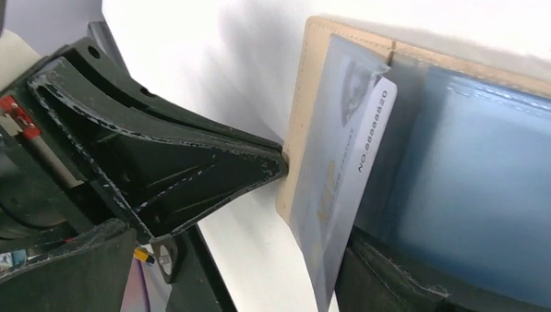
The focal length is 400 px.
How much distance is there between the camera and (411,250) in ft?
0.416

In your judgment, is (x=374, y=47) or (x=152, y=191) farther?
(x=152, y=191)

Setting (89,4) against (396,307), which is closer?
(396,307)

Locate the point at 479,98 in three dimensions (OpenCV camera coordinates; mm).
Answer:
(53, -15, 110)

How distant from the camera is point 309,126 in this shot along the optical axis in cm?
17.6

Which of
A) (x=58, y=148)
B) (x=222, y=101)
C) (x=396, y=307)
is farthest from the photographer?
(x=222, y=101)

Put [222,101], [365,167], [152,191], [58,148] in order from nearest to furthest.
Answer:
1. [365,167]
2. [58,148]
3. [152,191]
4. [222,101]

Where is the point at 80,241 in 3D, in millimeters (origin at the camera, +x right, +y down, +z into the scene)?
(-57, 25, 110)

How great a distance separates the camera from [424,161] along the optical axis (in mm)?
121

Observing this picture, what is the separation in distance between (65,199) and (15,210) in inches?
1.52

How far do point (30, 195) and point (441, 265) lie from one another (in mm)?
184

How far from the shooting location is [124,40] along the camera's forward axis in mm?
442

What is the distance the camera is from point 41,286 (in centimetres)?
7.7

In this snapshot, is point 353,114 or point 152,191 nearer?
point 353,114

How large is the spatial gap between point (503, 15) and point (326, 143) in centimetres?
6.4

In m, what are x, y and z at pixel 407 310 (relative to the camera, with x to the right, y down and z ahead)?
(0.027, 0.032, 0.083)

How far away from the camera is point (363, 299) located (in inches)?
4.38

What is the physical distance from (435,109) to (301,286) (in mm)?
137

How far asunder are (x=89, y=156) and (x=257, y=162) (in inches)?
3.20

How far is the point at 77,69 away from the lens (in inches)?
7.39

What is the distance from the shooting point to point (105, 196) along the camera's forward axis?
0.186 m

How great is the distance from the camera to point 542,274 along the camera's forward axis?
0.354 ft

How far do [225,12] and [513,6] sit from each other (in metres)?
0.172
